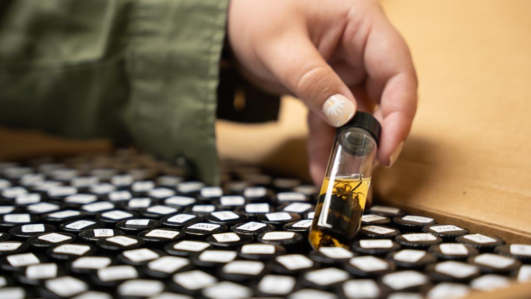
**Question:** Distance of the black vial lid at (452, 272) from camera < 300 mm?
**Answer:** Yes

**Question:** Quick check: how far is the glass vial at (346, 183) from the black cap at (364, 124), in millimetres? Roughly is fine. Number only.
**Answer:** 32

**Question:** Pick the farther one: the glass vial at (346, 183) or the white label sticker at (404, 279).
**Answer:** glass vial

